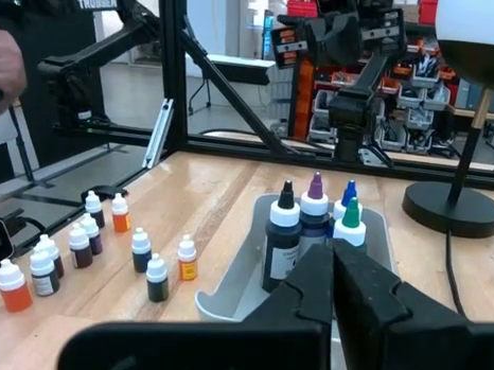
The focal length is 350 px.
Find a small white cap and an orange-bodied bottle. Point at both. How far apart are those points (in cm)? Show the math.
Small white cap: at (155, 274), depth ≈ 32.0 cm
Orange-bodied bottle: at (14, 289), depth ≈ 29.7 cm
Gap in the image plane ≈ 11.4 cm
Depth gap = 32.0 − 29.7 = 2.3 cm
Distance = √(gap in the image plane² + depth gap²) = √(11.4² + 2.3²) = 11.6 cm
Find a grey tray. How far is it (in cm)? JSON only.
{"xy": [226, 306], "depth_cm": 29.4}
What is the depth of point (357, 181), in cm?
66.0
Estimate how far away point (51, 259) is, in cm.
32.5
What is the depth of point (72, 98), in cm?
70.7
